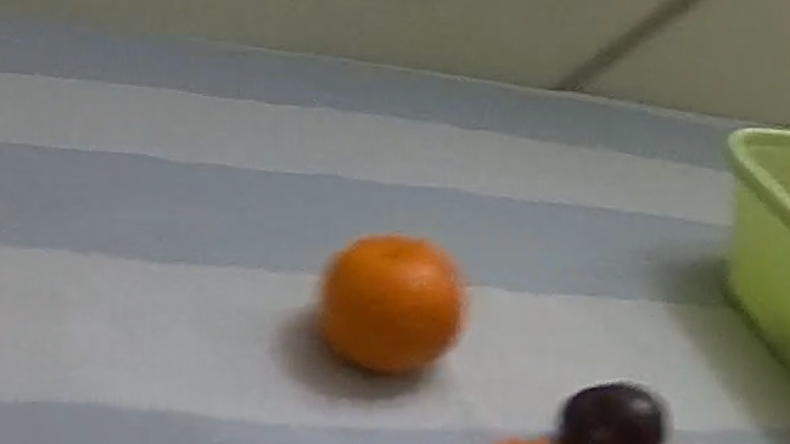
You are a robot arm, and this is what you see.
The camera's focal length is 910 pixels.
The estimated width of the orange fruit seen at (391, 294) is 3.6 cm.
The distance from the camera to the orange fruit seen at (391, 294) comes out to 22.5 cm.
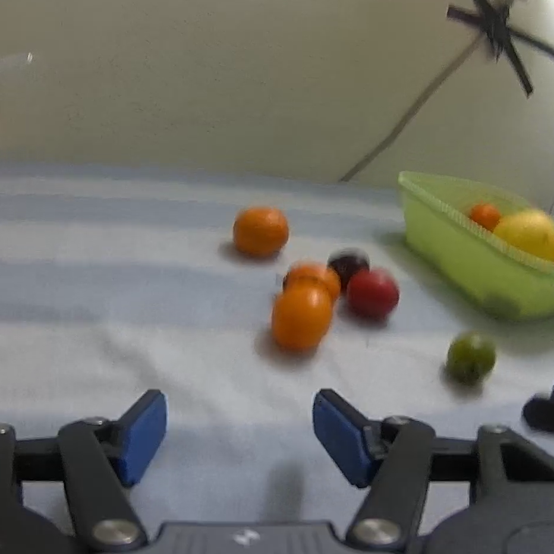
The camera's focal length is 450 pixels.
The estimated width of the red tomato seen at (372, 292) is 3.1 cm.
The distance from the camera to the green tomato seen at (471, 359) comes out to 21.1 cm.
